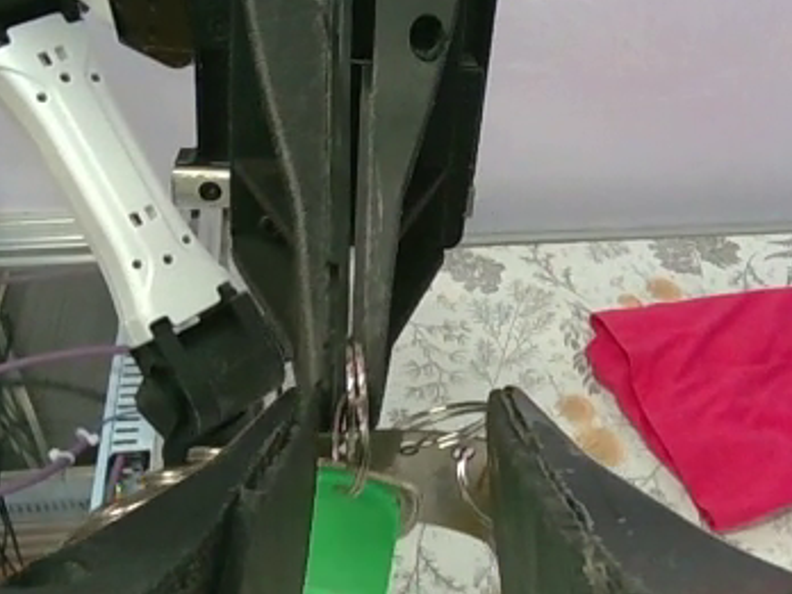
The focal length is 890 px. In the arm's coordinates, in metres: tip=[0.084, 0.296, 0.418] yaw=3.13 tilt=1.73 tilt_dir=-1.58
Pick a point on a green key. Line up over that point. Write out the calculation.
Green key: pixel (351, 529)
Where the gripper would land: (400, 525)
Offset right in the image ≈ -0.009 m
Offset up in the image ≈ 0.001 m
Image right, in the arm's axes = (cos(yaw), sin(yaw)) = (cos(3.13), sin(3.13)) = (-1.000, 0.012)
Image up, in the arm's axes = (-sin(yaw), cos(yaw)) = (-0.012, -1.000)
Move = offset right * image right + offset up * image up = -0.009 * (-1.000, 0.012) + 0.001 * (-0.012, -1.000) = (0.009, -0.001) m
Target = tip + move = (0.084, 0.296) + (0.009, -0.001) = (0.093, 0.295) m
Distance to move = sqrt(0.009^2 + (-0.001)^2) = 0.009 m
Already lined up (within 0.02 m)? 0.009 < 0.02, so yes
